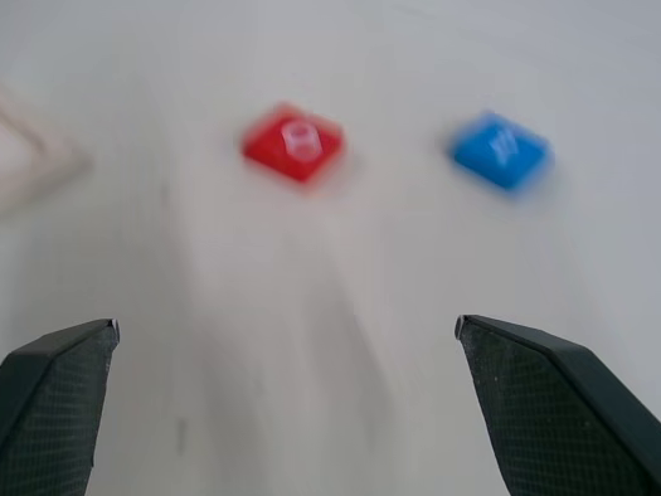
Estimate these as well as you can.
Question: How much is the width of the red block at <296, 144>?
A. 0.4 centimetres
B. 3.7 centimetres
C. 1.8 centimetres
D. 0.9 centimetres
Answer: B

